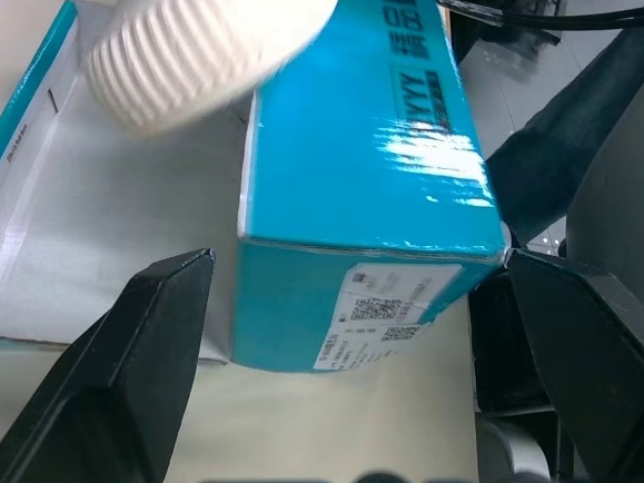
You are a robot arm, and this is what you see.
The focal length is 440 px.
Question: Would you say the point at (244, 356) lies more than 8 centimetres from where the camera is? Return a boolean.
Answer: True

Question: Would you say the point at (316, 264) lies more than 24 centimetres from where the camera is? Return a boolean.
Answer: False

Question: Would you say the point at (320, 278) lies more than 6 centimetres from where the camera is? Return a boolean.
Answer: True

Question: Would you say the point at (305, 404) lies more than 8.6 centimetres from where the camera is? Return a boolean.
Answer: True

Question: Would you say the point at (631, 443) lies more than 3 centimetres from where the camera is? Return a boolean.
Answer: True

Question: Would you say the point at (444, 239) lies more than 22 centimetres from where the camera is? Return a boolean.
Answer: False

